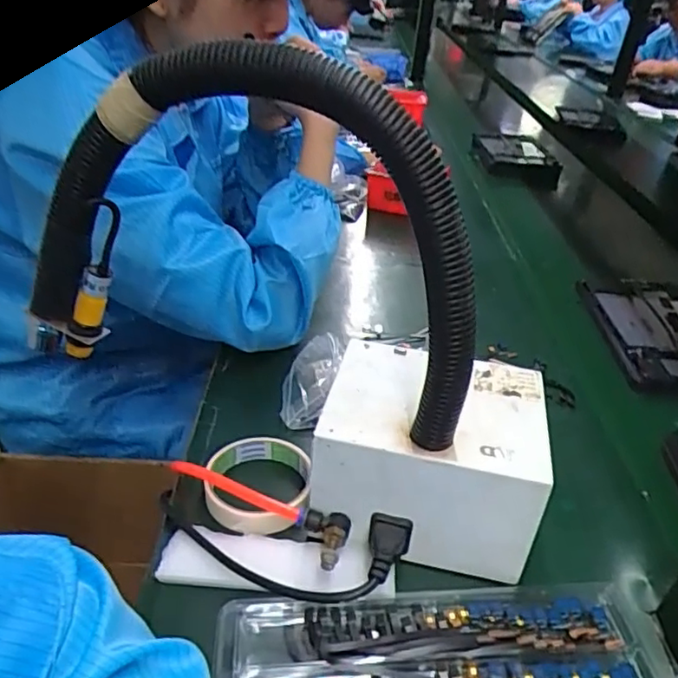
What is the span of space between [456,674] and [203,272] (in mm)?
399

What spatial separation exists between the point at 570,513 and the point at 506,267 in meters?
0.427

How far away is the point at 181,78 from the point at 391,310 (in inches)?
17.92

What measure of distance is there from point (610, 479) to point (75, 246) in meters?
0.477

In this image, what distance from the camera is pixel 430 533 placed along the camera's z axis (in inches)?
16.49

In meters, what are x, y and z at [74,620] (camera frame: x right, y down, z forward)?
(-0.133, 0.142, 0.303)

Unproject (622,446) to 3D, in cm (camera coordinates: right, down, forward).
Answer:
(27.4, 10.3, 58.0)

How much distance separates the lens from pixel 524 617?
15.50 inches

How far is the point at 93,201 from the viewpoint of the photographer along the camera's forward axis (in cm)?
37.7

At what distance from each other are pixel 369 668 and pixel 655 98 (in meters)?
2.227

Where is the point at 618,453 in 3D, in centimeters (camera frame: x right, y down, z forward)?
(26.5, 10.9, 57.0)

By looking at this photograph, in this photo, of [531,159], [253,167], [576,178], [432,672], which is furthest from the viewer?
[576,178]

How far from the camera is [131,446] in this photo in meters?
0.769

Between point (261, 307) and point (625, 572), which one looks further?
point (261, 307)

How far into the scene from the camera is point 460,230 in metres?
0.323

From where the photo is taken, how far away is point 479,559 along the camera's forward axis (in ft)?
1.378

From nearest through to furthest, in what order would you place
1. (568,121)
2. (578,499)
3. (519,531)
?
(519,531), (578,499), (568,121)

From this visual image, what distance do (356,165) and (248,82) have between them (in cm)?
86.4

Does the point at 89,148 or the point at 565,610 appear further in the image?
the point at 565,610

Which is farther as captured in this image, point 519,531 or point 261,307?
point 261,307

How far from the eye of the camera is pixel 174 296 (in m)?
0.595

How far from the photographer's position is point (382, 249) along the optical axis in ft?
3.119

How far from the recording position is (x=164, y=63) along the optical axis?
1.097 ft
